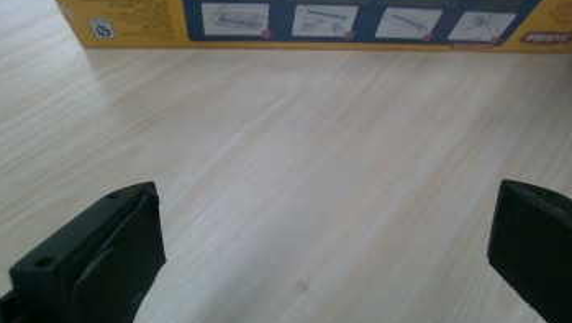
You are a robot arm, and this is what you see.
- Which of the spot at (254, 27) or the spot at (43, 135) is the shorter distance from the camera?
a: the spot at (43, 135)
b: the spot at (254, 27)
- a
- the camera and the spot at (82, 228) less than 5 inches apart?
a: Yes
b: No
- a
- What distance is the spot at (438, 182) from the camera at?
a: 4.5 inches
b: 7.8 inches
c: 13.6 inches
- b
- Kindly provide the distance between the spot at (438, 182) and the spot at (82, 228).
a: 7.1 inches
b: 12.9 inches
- a
